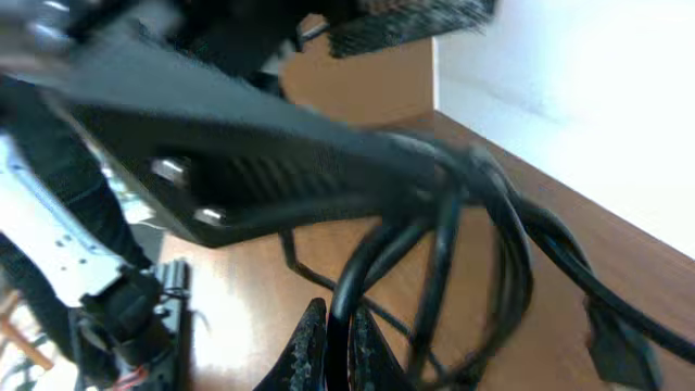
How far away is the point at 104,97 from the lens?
68mm

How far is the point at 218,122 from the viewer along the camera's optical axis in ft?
0.23

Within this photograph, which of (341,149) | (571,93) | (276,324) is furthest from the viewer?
(571,93)

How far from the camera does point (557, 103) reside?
2.165 ft

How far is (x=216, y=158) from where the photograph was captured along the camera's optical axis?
84 millimetres

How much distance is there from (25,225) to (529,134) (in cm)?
84.1

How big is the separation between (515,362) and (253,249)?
477 mm

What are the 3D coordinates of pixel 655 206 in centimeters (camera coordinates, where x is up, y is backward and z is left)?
(-2.1, -54.2, -48.2)

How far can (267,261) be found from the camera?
65.6 cm

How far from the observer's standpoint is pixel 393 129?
1.04m

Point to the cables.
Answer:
(436, 261)

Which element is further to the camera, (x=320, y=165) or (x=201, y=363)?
(x=201, y=363)

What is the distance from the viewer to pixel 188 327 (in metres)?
0.56

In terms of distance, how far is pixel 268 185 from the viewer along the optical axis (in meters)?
0.09

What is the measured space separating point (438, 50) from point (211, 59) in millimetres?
999

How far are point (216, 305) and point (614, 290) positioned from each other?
60.1 centimetres

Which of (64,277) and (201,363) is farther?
(201,363)

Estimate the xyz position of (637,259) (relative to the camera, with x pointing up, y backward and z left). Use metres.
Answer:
(-0.099, -0.526, -0.442)
